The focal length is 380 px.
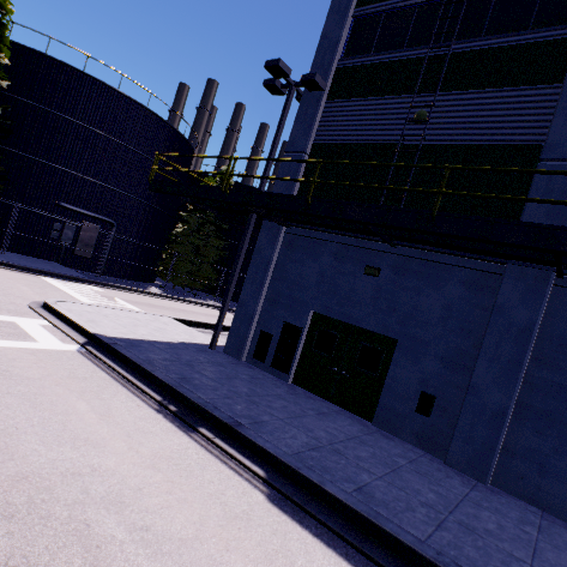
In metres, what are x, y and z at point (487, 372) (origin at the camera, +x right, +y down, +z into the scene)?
(4.68, 2.04, 8.51)

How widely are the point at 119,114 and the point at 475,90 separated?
2387 cm

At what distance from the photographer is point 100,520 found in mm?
4281

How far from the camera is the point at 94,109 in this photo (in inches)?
1017

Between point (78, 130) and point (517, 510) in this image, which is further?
point (78, 130)

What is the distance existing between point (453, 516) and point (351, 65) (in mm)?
13132

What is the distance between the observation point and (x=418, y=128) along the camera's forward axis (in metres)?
11.0

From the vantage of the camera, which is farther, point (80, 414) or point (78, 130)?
point (78, 130)

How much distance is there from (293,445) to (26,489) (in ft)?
13.9

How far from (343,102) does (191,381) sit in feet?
33.1

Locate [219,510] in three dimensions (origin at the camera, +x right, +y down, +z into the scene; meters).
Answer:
(-0.84, 3.04, 5.06)

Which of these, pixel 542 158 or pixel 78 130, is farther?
pixel 78 130

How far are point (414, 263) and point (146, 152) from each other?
80.3 ft

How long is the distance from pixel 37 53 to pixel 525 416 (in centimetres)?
3084

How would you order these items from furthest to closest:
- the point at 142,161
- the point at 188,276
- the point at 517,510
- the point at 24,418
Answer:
the point at 188,276
the point at 142,161
the point at 517,510
the point at 24,418

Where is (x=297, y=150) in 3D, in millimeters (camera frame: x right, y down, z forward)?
(528, -4580, 13453)

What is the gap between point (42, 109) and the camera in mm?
24687

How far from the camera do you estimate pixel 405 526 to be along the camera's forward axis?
544 cm

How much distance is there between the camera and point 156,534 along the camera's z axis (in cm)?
431

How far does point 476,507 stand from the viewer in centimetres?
680

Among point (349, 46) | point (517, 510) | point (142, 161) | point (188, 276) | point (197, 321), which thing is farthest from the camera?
point (188, 276)

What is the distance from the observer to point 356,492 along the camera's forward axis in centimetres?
608

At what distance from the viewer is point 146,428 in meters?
6.81
